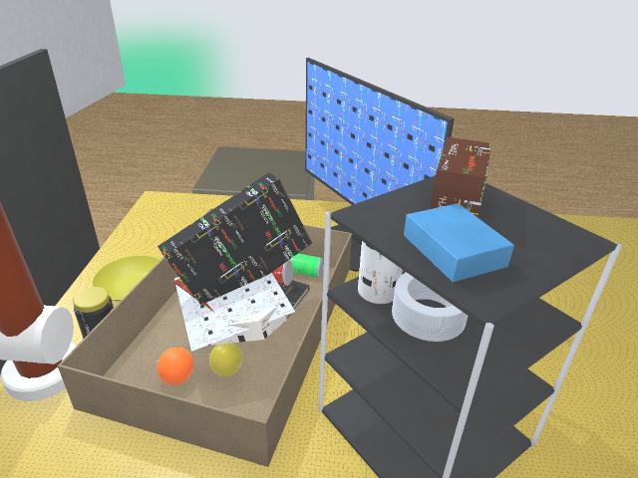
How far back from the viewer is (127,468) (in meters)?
0.857

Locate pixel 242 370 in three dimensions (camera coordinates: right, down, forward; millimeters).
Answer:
(-160, 277, 1041)

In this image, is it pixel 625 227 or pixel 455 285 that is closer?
pixel 455 285

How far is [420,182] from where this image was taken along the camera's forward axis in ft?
2.662

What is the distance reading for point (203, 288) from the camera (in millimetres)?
1051

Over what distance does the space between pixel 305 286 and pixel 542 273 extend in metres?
0.720

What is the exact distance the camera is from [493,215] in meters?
0.728

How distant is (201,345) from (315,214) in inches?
29.09

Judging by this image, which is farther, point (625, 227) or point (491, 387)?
point (625, 227)

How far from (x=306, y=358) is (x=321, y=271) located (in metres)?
0.338

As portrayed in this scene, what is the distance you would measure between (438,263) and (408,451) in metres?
0.448

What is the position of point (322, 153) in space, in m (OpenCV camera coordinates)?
(0.010, -0.250, 1.456)

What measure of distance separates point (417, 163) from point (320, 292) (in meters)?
0.402

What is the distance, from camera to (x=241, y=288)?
3.581 ft

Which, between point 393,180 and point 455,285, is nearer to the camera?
point 455,285

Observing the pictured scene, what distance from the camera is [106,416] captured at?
93.5 cm

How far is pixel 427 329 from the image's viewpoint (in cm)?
70.3

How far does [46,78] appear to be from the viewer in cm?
147.4

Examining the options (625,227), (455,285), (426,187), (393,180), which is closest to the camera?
(455,285)

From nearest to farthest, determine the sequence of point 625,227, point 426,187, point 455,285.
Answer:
point 455,285 → point 426,187 → point 625,227

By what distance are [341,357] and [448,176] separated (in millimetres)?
384

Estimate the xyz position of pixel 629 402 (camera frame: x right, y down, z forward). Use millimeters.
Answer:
(625, 330, 1000)

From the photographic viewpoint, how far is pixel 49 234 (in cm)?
153.6
